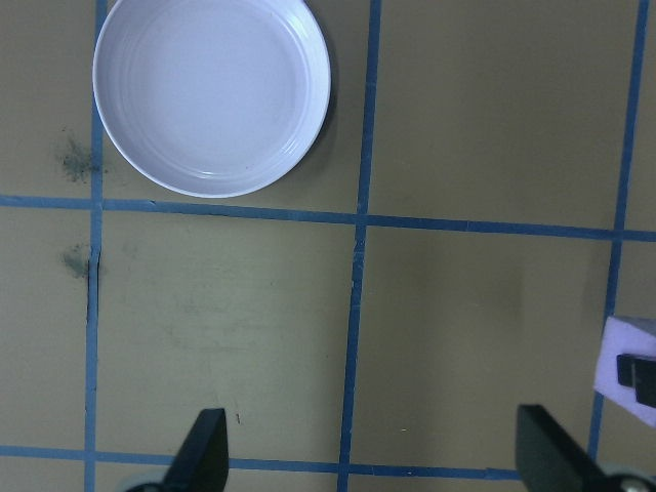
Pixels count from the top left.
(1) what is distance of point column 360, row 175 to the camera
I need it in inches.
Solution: 16.9
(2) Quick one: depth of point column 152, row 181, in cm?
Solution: 42.6
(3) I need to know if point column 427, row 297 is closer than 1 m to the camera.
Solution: Yes
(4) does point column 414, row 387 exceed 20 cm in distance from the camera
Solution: Yes
